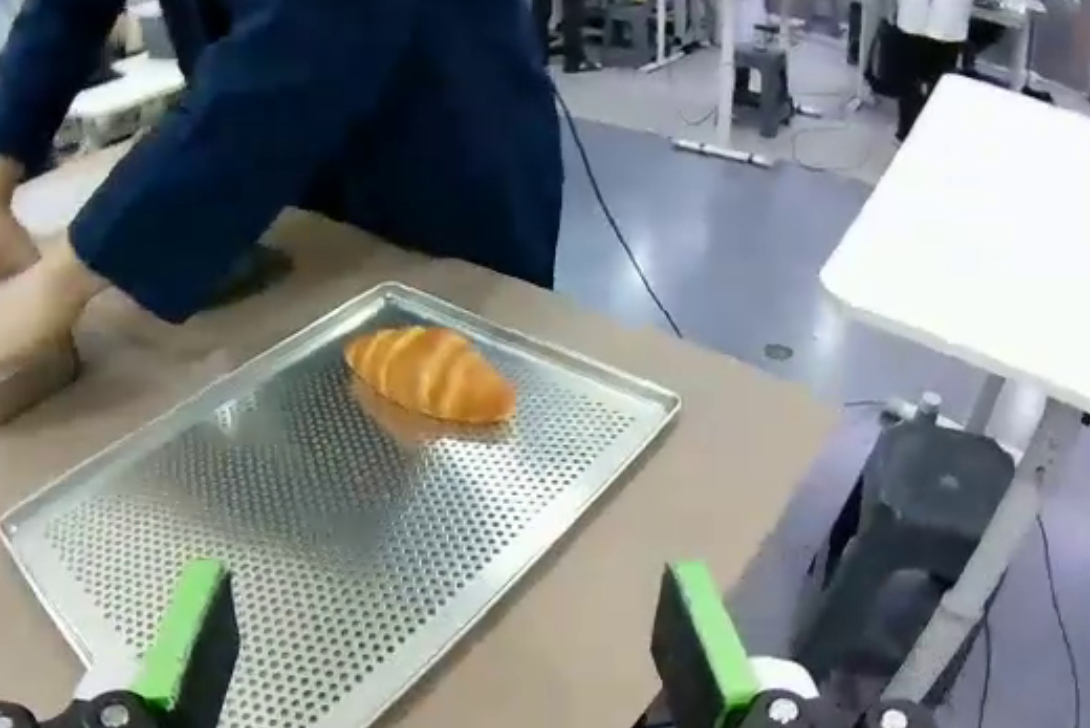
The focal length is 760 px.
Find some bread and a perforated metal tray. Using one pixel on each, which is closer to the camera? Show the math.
Bread: pixel (428, 370), depth ≈ 53.2 cm
Perforated metal tray: pixel (372, 523), depth ≈ 47.1 cm
Depths: 47.1 < 53.2
Answer: perforated metal tray
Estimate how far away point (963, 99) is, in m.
1.145
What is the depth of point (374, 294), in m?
0.686
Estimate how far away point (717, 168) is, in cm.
315.2
